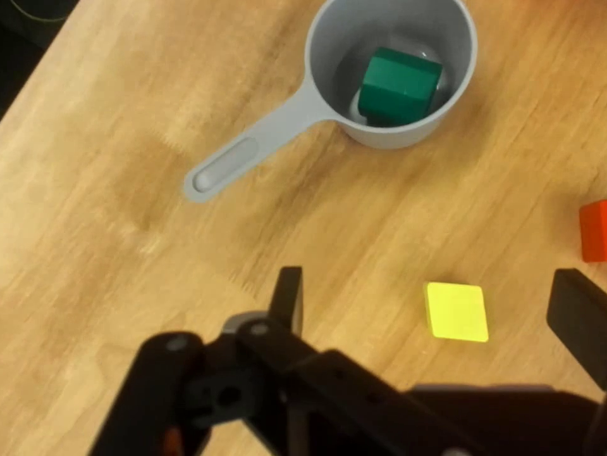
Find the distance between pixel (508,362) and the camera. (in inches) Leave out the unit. 10.2
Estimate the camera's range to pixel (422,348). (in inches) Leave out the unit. 10.6
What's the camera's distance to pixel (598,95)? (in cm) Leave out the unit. 26.4
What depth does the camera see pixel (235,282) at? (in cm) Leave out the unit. 29.7
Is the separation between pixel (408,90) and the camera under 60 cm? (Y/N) Y
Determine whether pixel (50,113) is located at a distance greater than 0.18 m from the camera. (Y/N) Y
